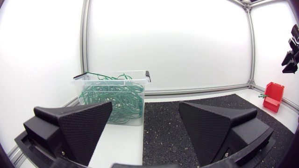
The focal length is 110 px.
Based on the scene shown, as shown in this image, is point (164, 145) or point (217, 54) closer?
point (164, 145)

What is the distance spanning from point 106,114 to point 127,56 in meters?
0.54

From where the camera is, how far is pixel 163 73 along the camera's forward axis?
626 mm

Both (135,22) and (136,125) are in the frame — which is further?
(135,22)

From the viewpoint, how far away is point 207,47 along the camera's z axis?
0.59 meters

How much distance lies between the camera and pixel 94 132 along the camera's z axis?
0.07 metres

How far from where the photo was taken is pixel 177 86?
0.64m

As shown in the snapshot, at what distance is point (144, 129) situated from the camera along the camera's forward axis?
317mm

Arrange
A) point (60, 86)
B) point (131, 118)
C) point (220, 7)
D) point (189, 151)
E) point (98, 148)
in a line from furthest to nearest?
point (220, 7) → point (60, 86) → point (131, 118) → point (98, 148) → point (189, 151)

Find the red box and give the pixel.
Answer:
[273, 97]

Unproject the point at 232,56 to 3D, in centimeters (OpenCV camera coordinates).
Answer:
(65.9, -15.1, 59.5)

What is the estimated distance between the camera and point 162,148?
22.9cm

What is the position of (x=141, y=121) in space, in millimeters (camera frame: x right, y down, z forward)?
(-15, 161, 350)

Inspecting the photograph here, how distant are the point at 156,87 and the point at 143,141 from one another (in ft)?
1.34

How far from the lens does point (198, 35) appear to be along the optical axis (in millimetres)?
577

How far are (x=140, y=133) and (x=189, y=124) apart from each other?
275 mm

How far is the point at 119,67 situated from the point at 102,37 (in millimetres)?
222

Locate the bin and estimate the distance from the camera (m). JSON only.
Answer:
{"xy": [113, 99], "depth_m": 0.321}

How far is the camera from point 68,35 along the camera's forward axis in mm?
425
